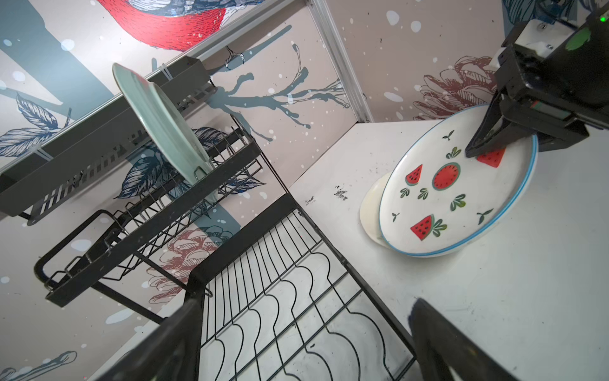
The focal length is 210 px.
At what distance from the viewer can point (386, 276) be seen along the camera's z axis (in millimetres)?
312

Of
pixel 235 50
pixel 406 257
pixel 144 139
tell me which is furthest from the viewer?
pixel 235 50

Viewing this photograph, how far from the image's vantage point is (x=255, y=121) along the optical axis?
2.143 feet

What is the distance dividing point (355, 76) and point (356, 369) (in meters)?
0.733

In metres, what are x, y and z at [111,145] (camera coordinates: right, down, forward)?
(-0.340, -0.067, 0.379)

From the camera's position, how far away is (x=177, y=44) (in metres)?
0.528

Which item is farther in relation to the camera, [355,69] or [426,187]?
[355,69]

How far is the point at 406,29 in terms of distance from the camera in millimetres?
502

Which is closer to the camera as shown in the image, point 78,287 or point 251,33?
point 78,287

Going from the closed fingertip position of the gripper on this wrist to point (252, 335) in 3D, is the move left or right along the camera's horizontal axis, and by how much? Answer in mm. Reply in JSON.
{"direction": "left", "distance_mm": 78}

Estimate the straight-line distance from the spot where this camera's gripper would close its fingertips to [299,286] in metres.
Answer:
0.288

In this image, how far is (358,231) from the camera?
0.400 m

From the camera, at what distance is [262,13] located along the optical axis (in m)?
0.559

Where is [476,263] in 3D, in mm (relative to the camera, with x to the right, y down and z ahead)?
(214, 90, 264)

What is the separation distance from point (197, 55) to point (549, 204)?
0.685 metres

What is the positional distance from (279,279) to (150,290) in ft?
1.478

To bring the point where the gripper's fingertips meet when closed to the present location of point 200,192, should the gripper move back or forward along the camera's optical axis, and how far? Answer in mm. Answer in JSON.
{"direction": "forward", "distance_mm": 149}

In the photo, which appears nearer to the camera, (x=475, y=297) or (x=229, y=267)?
(x=475, y=297)

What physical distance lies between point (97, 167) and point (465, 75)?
0.763 meters

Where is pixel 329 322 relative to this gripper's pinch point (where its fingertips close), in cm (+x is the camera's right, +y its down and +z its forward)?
(3.8, 12.7, 20.4)

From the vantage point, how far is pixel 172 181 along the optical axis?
0.412 meters

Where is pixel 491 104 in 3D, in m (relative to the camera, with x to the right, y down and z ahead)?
(0.207, -0.083, 0.234)

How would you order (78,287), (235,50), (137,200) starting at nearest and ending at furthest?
(78,287) → (137,200) → (235,50)

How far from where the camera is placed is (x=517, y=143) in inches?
8.63

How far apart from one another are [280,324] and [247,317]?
0.075 meters

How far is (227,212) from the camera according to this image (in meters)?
0.659
